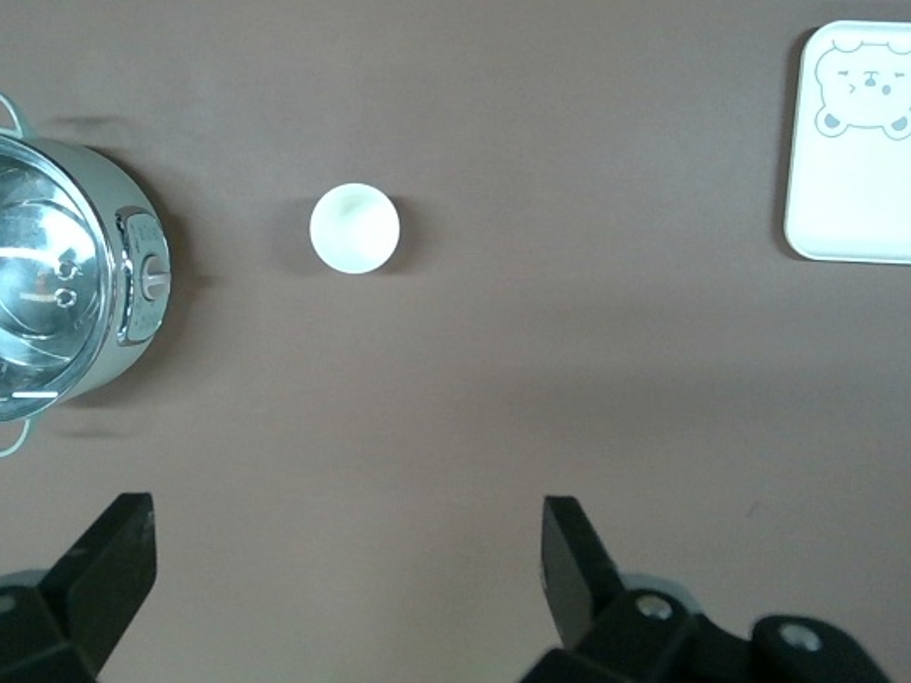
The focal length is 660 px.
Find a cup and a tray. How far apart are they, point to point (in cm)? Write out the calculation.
Cup: pixel (352, 230), depth ≈ 58.1 cm
Tray: pixel (860, 148), depth ≈ 61.2 cm
Gap in the image plane ≈ 48.1 cm
Depth gap = 61.2 - 58.1 = 3.1 cm
Straight-line distance = √(gap in the image plane² + depth gap²) = √(48.1² + 3.1²) = 48.2 cm
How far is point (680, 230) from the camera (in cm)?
63.3
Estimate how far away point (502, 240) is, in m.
0.642
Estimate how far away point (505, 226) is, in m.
0.641
